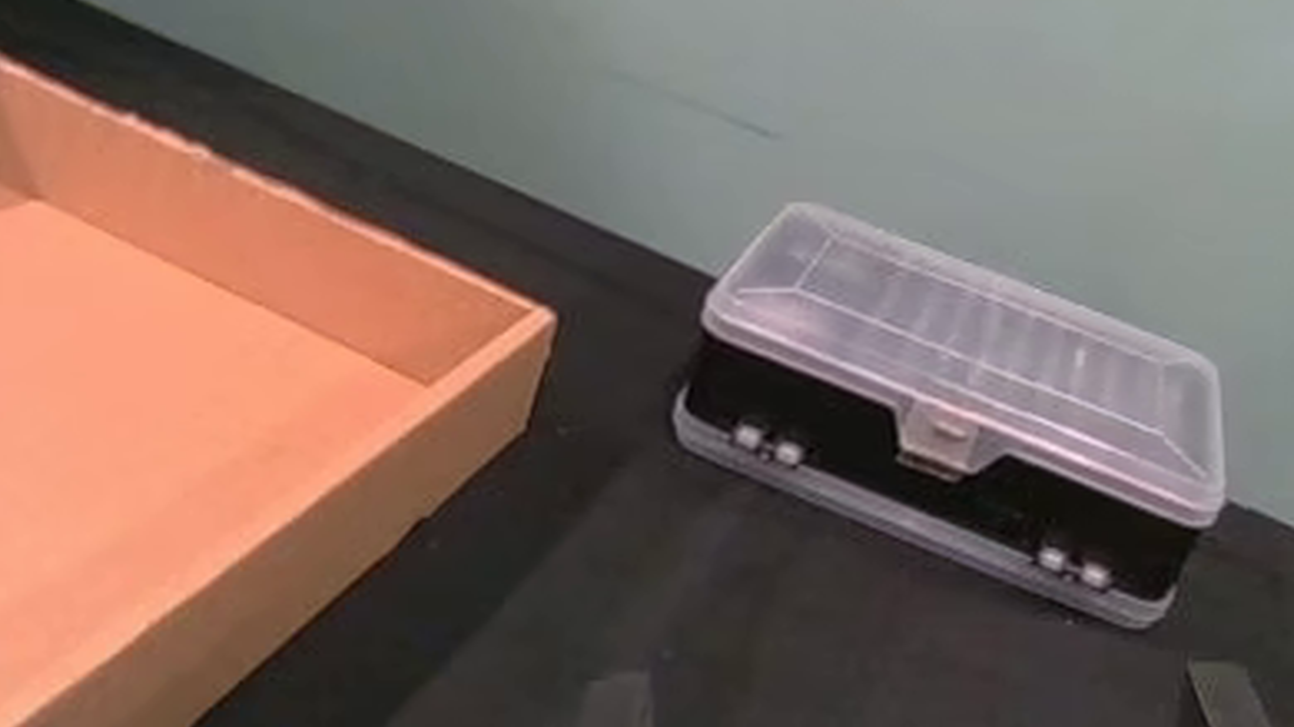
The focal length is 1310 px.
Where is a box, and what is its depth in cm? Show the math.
Position in the image: (894, 383)
Edge pixels: (706, 311), (1215, 511)
Span in the image = √((1215 - 706)² + (511 - 311)²) = 547 px
Real span ≈ 15.2 cm
Depth = focal length · real span / span in the image = 1310 · 15.2 / 547 = 36.4 cm
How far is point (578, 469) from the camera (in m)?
0.37
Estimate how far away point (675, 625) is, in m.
0.32
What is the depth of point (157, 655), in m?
0.23
